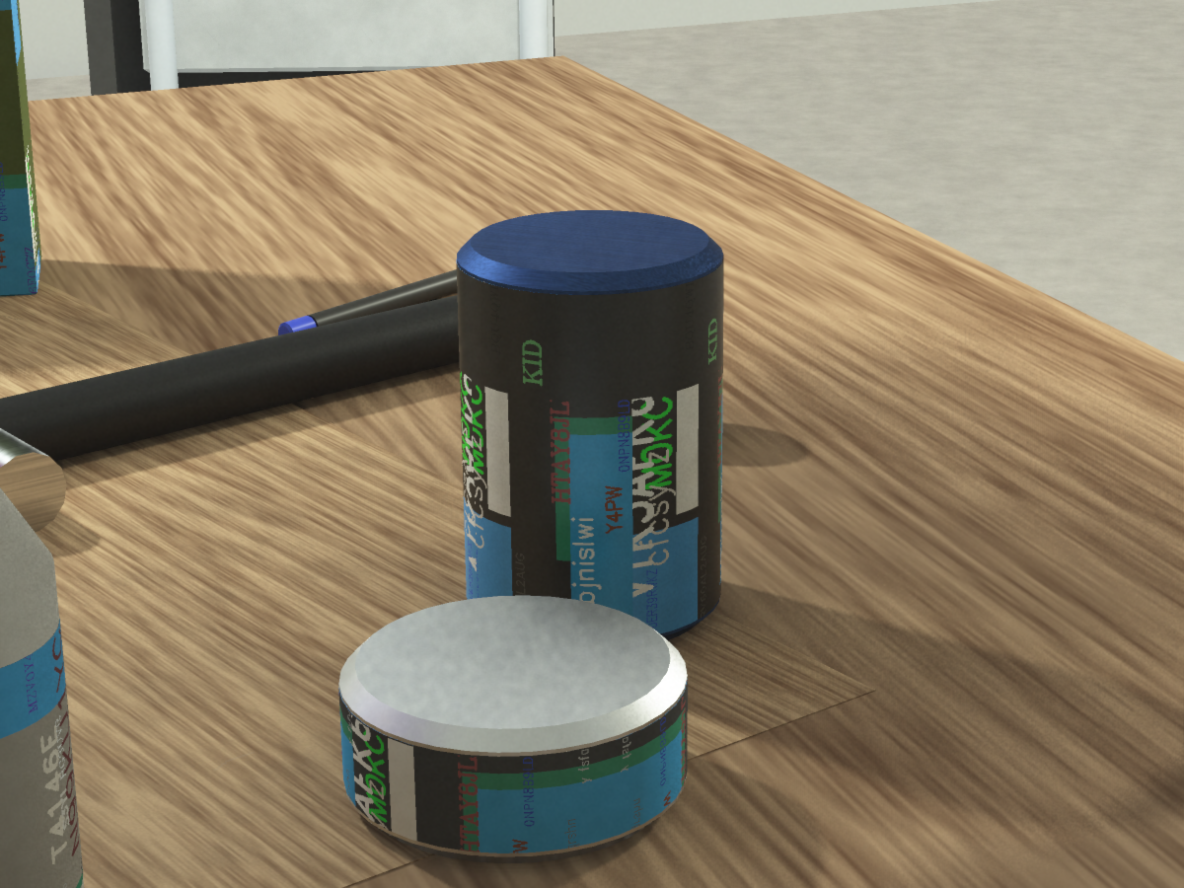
> How far from the camera would you say the can at pixel <594, 412> is? Tell me briefly.
I'd estimate 657 mm.
> Looking at this photo, what's the depth of pixel <658, 291>? Tell me briefly.
Roughly 650 mm.
> What depth would a depth sensor at the camera report for pixel <679, 417>? Tell me briefly.
666 mm from the camera.
> Which one is closer to the lens, pixel <1059, 21> or pixel <39, 432>, in this image? Tell me briefly.
Pixel <39, 432> is nearer the lens.
> From the camera, how far is pixel <849, 652>? Tell me briefly.
The camera is 684 mm from pixel <849, 652>.
> how far away is pixel <427, 324> from the camera in this shot
Tell me briefly.
The depth is 908 mm.
> What is the distance between the camera and pixel <579, 241>? Tell me briefly.
Looks like 677 mm.
